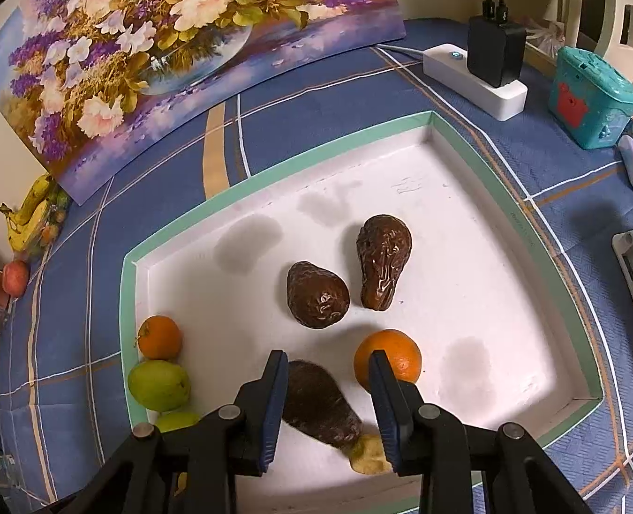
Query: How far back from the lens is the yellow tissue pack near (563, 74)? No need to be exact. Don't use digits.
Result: No yellow tissue pack visible.
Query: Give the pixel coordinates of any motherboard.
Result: Not visible.
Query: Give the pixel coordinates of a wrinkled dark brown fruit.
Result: (322, 408)
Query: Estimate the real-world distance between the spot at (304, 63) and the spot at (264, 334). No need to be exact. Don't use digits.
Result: Three hundred forty-four millimetres.
